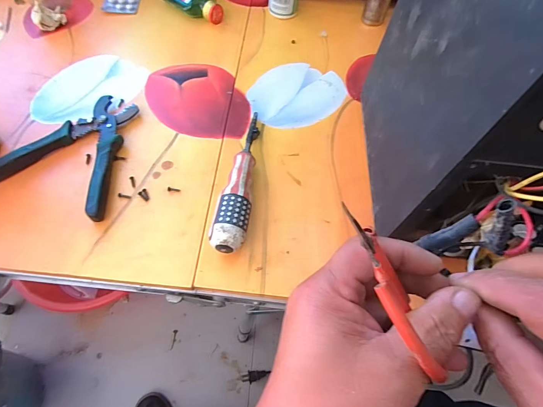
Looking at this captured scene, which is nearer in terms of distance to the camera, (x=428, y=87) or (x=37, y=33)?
(x=428, y=87)

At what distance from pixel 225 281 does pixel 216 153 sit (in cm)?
15.2

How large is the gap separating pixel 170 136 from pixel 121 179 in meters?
0.078

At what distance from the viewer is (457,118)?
8.12 inches

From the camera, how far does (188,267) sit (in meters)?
0.283

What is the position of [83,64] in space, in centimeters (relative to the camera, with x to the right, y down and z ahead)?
(-26.6, -19.7, 41.9)

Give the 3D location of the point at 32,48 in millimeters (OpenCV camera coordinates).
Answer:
(-347, -225, 426)

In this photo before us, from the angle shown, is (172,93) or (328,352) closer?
(328,352)

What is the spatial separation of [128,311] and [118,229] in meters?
0.561

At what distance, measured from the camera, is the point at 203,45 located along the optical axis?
0.453m

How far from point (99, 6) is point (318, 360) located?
607mm

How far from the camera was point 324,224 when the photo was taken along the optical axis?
0.321 metres

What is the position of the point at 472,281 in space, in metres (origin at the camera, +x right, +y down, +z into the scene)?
(0.105, 0.041, 0.169)

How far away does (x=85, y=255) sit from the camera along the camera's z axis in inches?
11.15

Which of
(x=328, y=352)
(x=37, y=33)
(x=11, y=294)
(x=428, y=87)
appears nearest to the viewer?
(x=328, y=352)

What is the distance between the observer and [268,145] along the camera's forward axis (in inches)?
14.57

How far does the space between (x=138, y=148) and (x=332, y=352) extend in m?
0.307

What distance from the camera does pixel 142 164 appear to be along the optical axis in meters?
0.340

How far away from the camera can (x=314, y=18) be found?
512mm

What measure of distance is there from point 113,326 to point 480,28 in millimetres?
860

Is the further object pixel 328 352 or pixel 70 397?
pixel 70 397

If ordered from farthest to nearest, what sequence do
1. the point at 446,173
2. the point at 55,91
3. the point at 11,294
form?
the point at 11,294
the point at 55,91
the point at 446,173

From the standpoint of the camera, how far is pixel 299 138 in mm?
380
